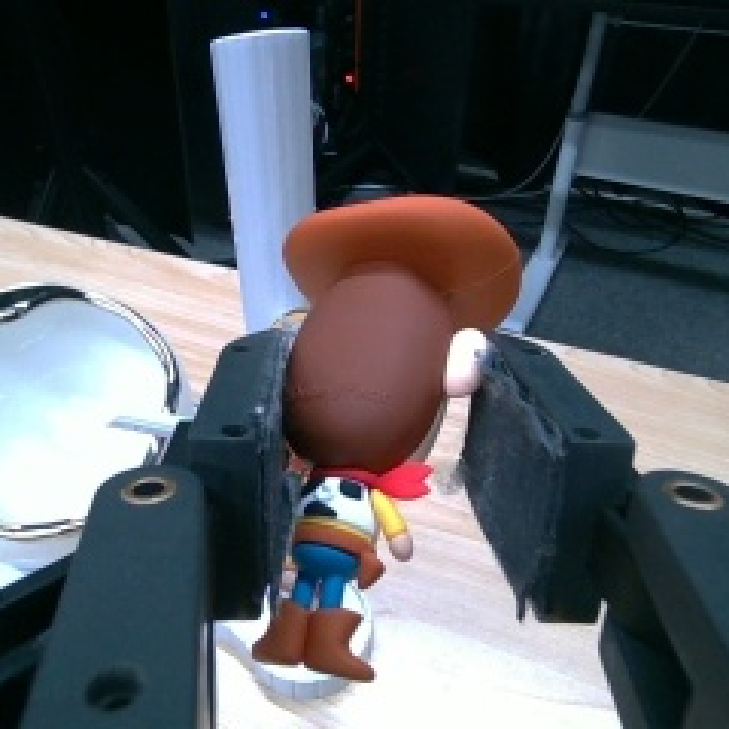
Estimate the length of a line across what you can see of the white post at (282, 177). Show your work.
Actual size ≈ 1.8 cm
Edges: (227, 183), (314, 174)
Size in pixels = √((314 - 227)² + (183 - 174)²) = 87 px
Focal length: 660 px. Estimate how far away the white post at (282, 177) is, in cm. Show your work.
Depth = focal length · actual size / size in pixels = 660 · 1.8 / 87 = 13.7 cm
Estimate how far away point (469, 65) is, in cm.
158.0
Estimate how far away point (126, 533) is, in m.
0.062
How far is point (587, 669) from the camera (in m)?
0.289
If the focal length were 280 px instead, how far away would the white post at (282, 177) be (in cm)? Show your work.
Depth = focal length · actual size / size in pixels = 280 · 1.8 / 87 = 5.8 cm
